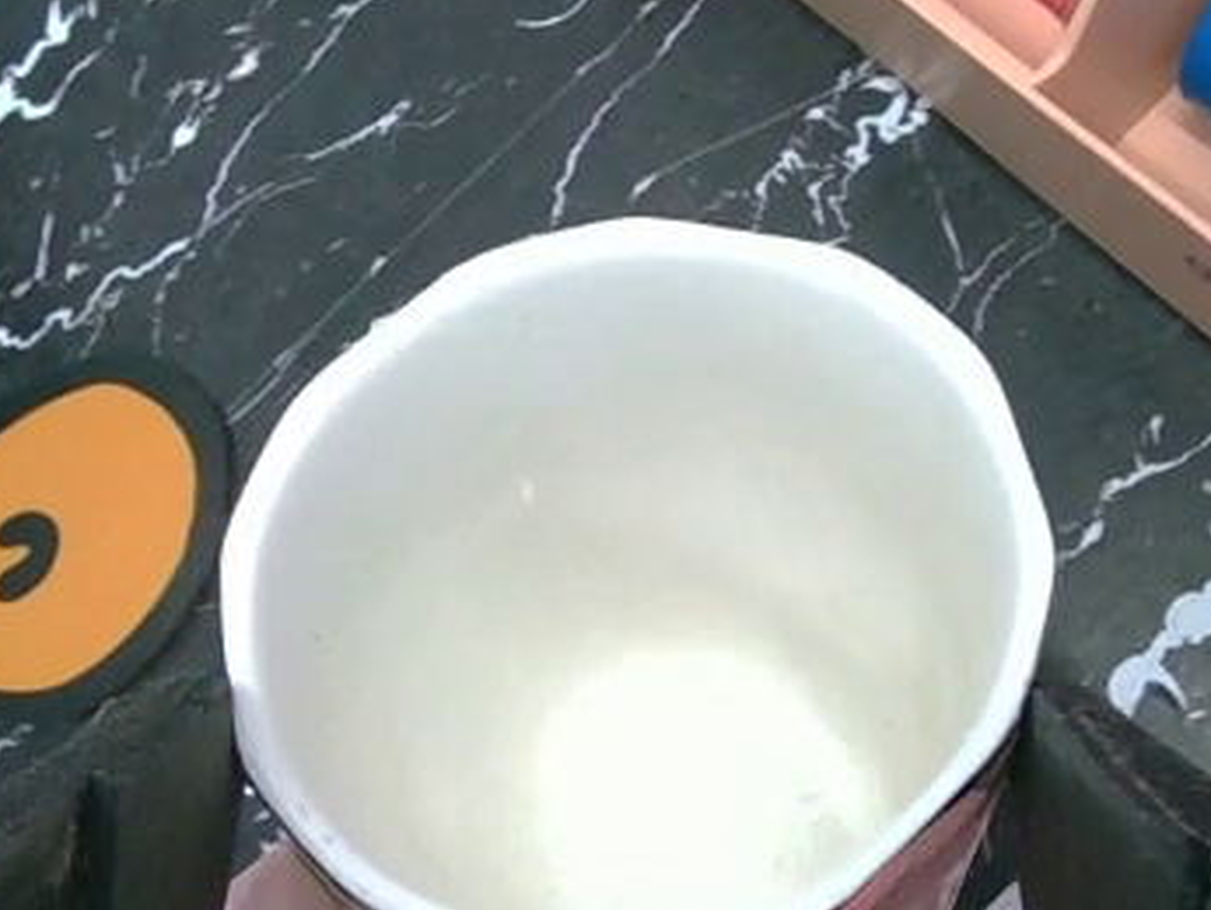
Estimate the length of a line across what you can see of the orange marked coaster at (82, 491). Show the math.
Real size ≈ 8.0 cm
Opposite edges: (73, 372), (73, 708)
Apparent size = 708 − 372 = 336 px
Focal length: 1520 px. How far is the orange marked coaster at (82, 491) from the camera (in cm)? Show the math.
Distance from the camera = focal length × real size / apparent size = 1520 × 8.0 / 336 = 36.2 cm
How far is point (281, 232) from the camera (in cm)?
34.6
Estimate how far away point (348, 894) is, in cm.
12.6
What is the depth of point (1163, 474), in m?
0.27
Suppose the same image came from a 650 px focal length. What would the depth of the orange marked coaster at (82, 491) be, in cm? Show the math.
Distance from the camera = focal length × real size / apparent size = 650 × 8.0 / 336 = 15.5 cm
